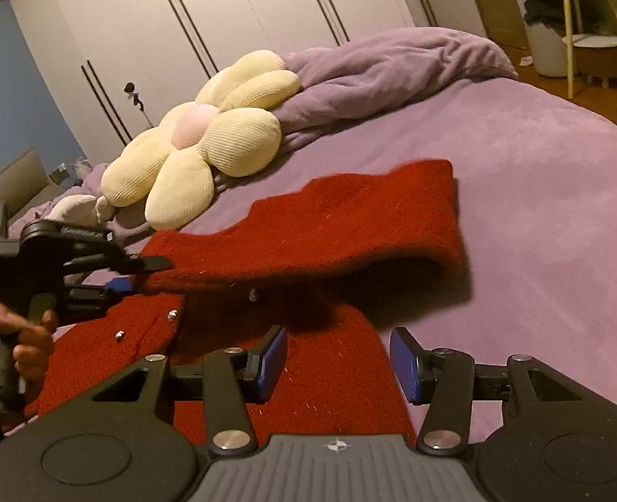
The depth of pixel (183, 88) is 199 cm.
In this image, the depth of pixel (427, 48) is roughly 56 cm.
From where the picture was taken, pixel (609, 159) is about 23 cm away.
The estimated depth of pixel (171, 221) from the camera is 66 cm.
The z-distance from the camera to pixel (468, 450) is 5 cm.
